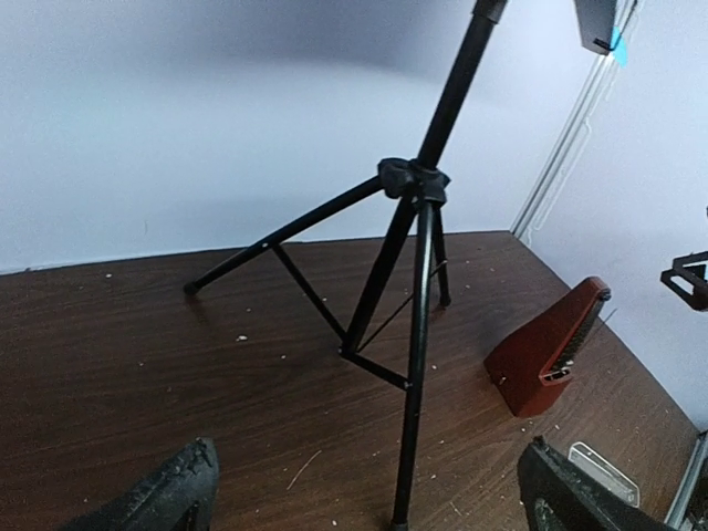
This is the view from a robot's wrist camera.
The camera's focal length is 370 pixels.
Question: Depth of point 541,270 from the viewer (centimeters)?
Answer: 81.6

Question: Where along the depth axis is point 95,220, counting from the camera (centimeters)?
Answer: 41.2

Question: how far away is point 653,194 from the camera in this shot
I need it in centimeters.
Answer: 64.2

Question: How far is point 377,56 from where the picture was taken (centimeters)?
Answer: 46.9

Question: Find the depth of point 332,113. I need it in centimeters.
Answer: 49.9

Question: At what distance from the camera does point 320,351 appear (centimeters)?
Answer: 45.1

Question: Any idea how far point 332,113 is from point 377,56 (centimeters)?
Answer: 10.7

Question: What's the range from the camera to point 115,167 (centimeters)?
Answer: 38.7

